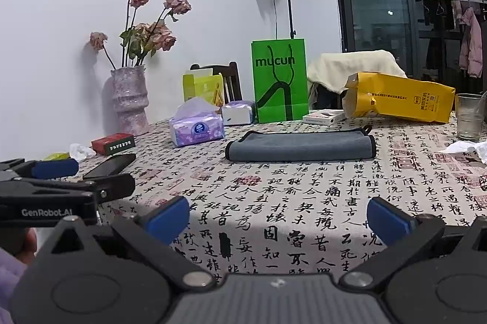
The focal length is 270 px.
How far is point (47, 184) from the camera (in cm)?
13.2
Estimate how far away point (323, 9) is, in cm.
214.0
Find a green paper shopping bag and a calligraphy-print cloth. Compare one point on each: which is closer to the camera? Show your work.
Green paper shopping bag: at (279, 81), depth ≈ 88.6 cm
Calligraphy-print cloth: at (315, 200), depth ≈ 37.2 cm
Compare the depths: 37.2 < 88.6
Closer to the camera: calligraphy-print cloth
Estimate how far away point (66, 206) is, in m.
0.128
